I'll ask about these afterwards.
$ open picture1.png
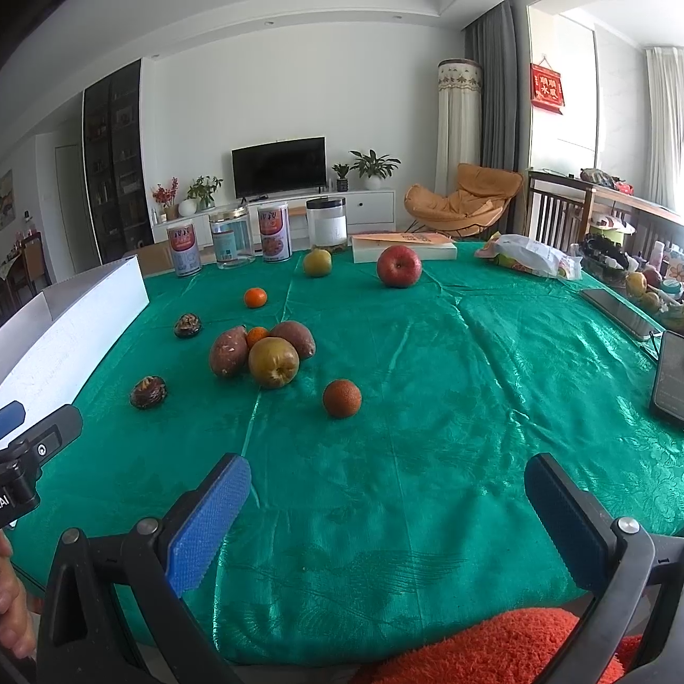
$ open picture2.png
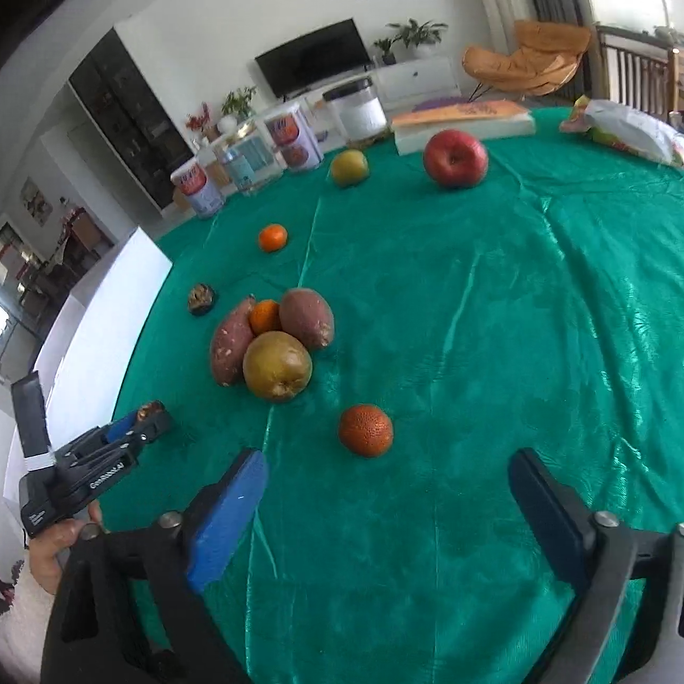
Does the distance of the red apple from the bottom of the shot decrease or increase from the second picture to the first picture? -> decrease
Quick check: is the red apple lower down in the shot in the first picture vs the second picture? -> yes
